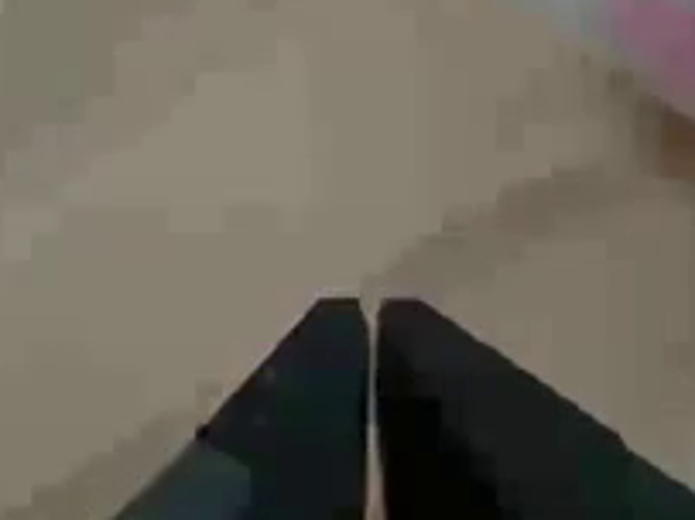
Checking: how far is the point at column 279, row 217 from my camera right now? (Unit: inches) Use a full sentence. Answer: The z-distance from the camera to the point at column 279, row 217 is 7.0 in.
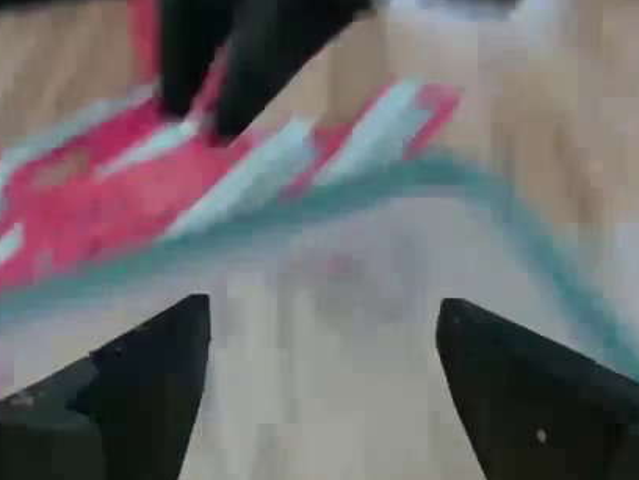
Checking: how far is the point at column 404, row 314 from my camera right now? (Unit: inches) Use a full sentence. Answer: The z-distance from the camera to the point at column 404, row 314 is 8.9 in.
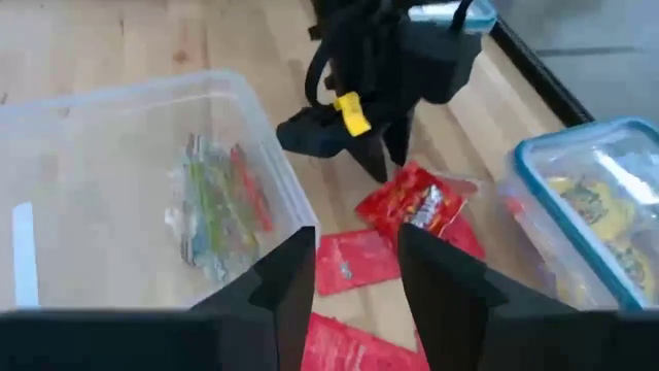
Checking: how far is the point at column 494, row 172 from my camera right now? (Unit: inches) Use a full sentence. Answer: The z-distance from the camera to the point at column 494, row 172 is 13.5 in.
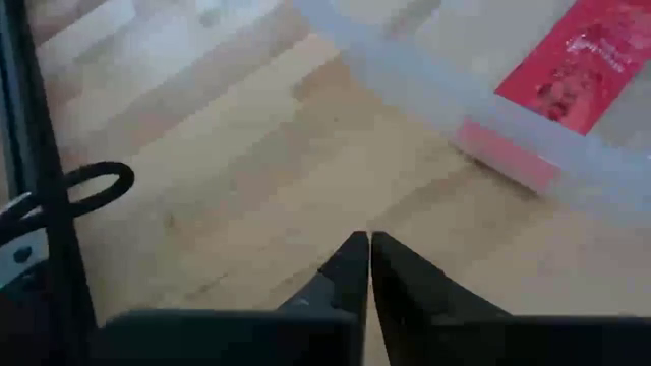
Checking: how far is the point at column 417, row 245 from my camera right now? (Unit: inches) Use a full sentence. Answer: The z-distance from the camera to the point at column 417, row 245 is 6.3 in.
